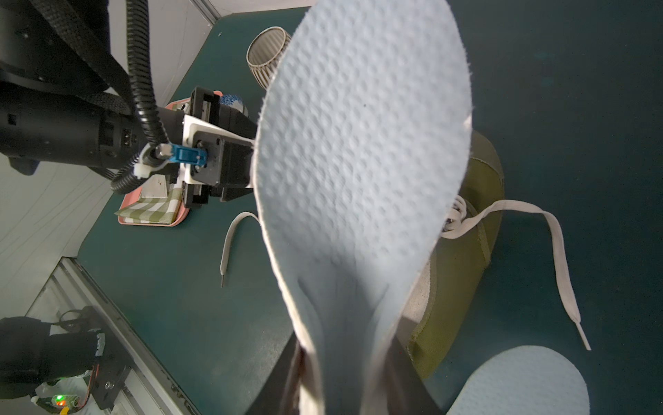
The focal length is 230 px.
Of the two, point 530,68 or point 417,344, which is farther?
point 530,68

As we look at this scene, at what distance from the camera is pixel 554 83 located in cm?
30.1

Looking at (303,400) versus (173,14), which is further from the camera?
(173,14)

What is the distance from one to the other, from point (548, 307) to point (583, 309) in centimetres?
2.6

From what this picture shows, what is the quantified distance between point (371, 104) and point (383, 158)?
16 millimetres

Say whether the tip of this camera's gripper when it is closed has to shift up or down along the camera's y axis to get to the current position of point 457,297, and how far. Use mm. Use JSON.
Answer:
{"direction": "down", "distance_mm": 31}

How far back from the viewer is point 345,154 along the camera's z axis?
7.3 cm

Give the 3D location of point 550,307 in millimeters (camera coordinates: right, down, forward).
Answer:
(212, 95, 227)

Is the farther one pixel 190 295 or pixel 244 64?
pixel 244 64

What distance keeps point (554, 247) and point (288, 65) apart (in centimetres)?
30.8

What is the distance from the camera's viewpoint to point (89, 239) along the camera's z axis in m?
0.56

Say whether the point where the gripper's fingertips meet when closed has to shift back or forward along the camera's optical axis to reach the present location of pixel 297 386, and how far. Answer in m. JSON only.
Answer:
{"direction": "back", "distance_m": 0.023}

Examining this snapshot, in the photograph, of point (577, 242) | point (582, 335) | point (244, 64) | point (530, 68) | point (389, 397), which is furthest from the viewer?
point (244, 64)

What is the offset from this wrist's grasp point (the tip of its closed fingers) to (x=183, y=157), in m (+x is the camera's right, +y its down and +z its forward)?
(-0.105, -0.080, 0.063)

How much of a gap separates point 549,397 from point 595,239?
0.15 metres

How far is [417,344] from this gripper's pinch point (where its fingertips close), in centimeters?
15.9

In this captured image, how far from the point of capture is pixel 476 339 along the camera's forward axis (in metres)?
0.24

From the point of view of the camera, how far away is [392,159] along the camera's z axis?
0.07 metres

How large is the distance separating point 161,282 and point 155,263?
0.159 ft

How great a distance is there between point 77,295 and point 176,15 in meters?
0.69

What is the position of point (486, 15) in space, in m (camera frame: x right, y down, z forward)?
(0.247, -0.287, 0.378)

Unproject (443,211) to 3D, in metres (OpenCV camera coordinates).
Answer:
(0.033, 0.002, 0.070)

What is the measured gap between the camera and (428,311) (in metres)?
0.22

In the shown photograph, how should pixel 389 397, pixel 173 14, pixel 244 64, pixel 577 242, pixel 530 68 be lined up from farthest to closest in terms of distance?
pixel 173 14, pixel 244 64, pixel 530 68, pixel 577 242, pixel 389 397

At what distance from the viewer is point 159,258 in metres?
0.45

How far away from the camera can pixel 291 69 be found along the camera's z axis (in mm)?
71

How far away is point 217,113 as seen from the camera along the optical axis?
0.738 ft
